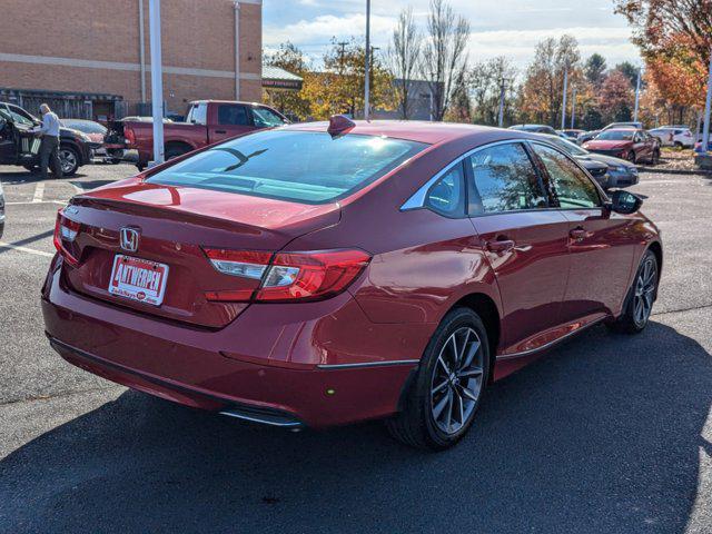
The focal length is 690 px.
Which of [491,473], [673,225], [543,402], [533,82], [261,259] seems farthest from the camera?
[533,82]

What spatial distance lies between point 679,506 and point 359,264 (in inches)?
70.2

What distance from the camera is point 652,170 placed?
1098 inches

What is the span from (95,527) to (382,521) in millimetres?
1141

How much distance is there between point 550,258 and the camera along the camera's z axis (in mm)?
4117

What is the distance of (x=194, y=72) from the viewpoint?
135 feet

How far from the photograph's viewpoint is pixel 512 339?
3.90 meters

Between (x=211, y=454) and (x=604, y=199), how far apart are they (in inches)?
129

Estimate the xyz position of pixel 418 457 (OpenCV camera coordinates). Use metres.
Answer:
(0.31, 0.95, 3.44)

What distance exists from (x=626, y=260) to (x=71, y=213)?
3.84 metres

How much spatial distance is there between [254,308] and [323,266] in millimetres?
318

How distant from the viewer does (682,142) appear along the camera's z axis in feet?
155

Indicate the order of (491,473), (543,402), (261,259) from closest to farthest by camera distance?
1. (261,259)
2. (491,473)
3. (543,402)

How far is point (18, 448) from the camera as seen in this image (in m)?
3.32

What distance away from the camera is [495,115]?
59.4m

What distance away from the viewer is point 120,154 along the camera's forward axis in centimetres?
1695

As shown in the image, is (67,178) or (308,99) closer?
(67,178)

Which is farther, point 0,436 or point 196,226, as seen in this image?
point 0,436

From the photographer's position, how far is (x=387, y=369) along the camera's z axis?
2988mm

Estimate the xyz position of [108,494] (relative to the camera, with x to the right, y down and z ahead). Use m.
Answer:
(-1.06, 0.97, 2.96)

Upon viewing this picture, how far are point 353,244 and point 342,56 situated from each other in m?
45.6

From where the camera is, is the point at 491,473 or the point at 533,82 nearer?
the point at 491,473

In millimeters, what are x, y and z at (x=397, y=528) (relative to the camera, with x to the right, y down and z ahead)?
(169, 1061, 2803)
